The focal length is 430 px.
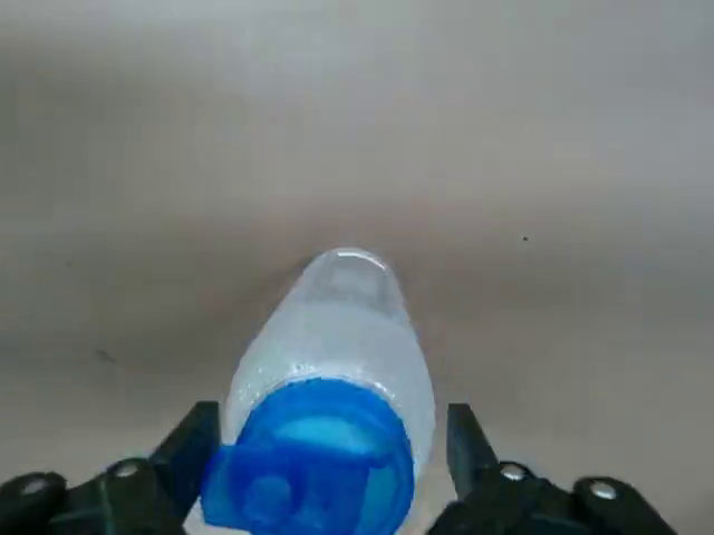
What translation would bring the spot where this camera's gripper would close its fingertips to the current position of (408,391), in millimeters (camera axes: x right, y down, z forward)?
(28, -5, 12)

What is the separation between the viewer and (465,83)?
0.333 meters

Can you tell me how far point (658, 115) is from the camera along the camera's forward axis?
13.05 inches

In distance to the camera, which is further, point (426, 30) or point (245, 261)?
point (245, 261)

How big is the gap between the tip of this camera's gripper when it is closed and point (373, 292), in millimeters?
114

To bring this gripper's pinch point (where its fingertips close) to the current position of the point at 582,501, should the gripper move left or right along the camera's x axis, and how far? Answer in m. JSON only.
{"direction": "right", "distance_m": 0.056}

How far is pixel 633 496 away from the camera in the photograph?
0.091 meters

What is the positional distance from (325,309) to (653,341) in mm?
323

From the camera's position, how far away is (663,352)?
37.4cm

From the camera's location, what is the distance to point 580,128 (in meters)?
0.337

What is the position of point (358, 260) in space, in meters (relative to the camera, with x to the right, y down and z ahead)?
(0.000, -0.011, 0.346)

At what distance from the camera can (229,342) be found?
393mm

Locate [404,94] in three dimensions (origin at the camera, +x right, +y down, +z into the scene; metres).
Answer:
(0.036, -0.141, 0.337)

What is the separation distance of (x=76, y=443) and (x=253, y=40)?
41.3 centimetres

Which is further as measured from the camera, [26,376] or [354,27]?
[26,376]

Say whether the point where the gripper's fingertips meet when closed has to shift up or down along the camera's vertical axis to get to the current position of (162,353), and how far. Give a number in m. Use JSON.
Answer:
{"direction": "down", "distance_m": 0.024}

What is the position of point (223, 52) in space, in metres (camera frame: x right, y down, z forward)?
(-0.106, -0.173, 0.337)

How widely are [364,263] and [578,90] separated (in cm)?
21.2

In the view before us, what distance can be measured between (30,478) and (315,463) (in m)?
0.067

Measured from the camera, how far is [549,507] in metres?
0.094

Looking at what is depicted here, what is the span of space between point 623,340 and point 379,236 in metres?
0.230

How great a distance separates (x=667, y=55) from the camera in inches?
12.67

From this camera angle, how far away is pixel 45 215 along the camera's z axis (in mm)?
374

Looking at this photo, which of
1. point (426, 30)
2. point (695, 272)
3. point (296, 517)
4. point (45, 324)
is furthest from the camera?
point (45, 324)

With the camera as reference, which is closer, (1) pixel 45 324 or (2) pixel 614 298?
(2) pixel 614 298

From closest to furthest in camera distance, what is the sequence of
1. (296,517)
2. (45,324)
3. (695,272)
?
(296,517) → (695,272) → (45,324)

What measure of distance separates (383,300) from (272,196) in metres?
0.156
